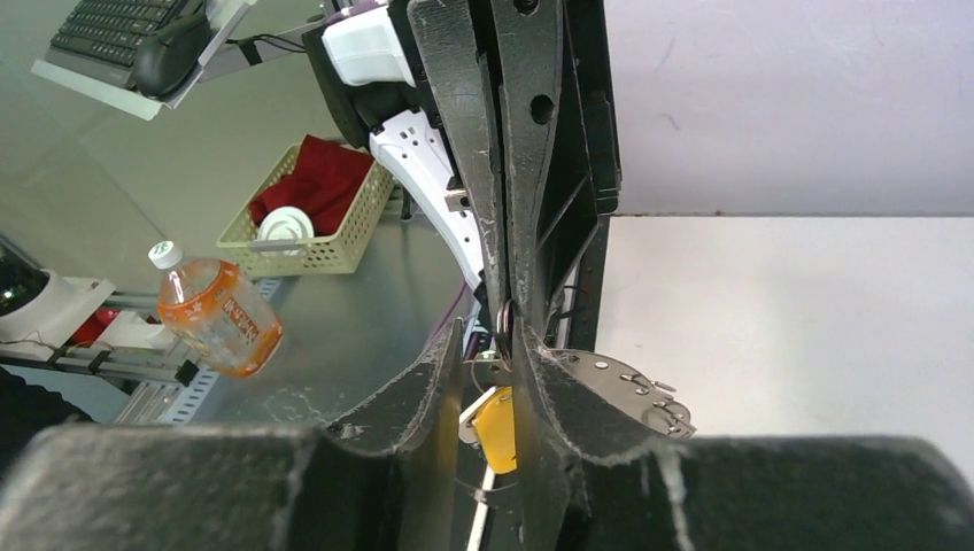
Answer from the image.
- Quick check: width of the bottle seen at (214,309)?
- 10.0 cm
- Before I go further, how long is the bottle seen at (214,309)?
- 19.6 cm
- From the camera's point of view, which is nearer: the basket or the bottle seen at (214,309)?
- the bottle
